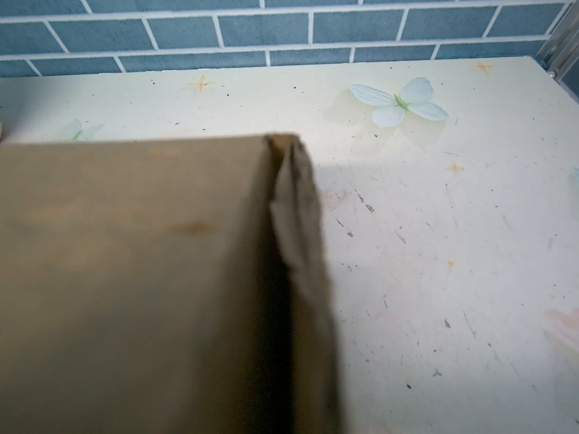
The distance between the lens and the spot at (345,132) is 28 cm.
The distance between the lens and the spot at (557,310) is 17 cm.
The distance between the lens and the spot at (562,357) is 15 cm.
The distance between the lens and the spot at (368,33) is 35 cm.
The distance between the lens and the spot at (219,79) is 34 cm.
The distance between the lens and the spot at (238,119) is 29 cm.
